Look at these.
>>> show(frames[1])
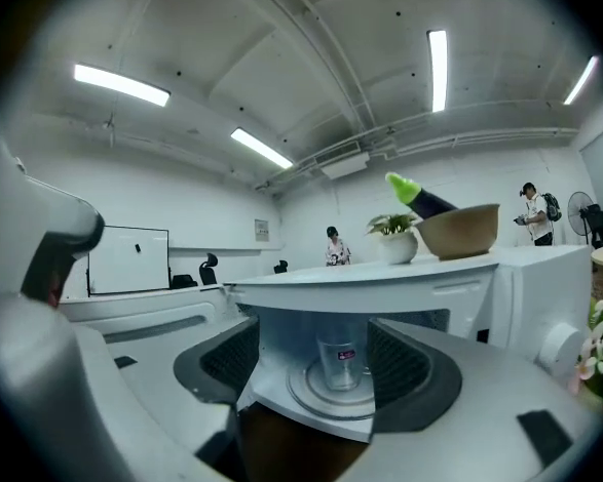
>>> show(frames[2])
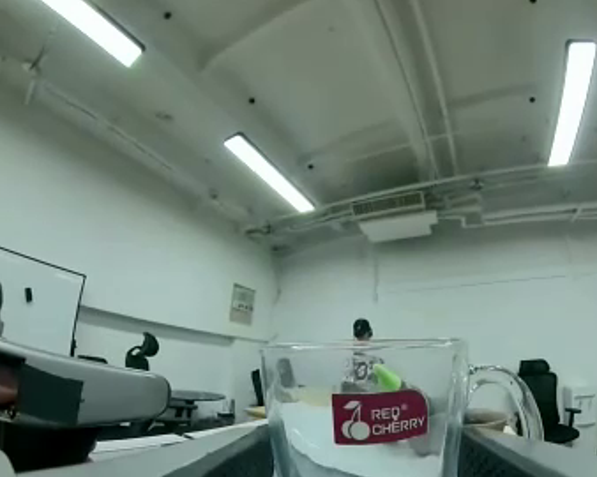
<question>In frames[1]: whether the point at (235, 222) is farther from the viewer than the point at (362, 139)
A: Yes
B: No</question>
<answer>A</answer>
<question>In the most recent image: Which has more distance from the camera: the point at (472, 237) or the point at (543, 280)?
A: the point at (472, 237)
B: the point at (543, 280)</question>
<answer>A</answer>
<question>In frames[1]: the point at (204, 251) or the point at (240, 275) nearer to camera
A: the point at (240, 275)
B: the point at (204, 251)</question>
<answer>B</answer>
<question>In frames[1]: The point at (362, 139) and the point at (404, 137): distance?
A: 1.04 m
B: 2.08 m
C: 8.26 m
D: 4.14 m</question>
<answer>A</answer>
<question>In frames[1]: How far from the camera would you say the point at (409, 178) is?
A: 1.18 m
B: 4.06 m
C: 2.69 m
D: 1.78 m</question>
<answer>C</answer>
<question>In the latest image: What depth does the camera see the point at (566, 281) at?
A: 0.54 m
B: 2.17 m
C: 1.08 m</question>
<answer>B</answer>
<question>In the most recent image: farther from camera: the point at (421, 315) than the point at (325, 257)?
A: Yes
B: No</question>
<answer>B</answer>
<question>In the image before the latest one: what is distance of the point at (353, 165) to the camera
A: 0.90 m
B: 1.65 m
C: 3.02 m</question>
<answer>C</answer>
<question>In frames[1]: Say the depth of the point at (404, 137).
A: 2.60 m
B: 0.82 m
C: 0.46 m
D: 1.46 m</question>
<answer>A</answer>
